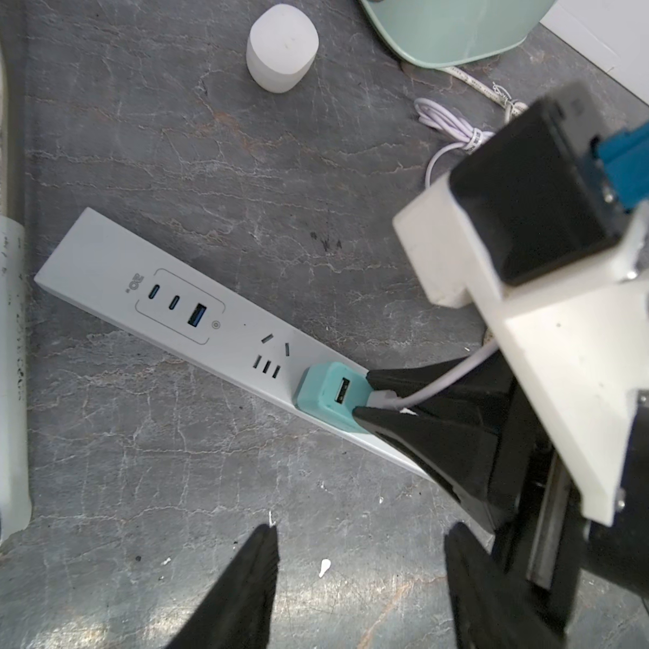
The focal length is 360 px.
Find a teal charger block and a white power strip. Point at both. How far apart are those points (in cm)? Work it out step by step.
Teal charger block: pixel (336, 388), depth ≈ 18.8 cm
White power strip: pixel (105, 271), depth ≈ 18.7 cm
Difference across the image ≈ 13.1 cm
Depth difference = 18.8 - 18.7 = 0.1 cm
Distance = √(difference across the image² + depth difference²) = √(13.1² + 0.1²) = 13.1 cm
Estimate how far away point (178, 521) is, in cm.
21.2
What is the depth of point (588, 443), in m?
0.097
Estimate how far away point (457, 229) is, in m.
0.092
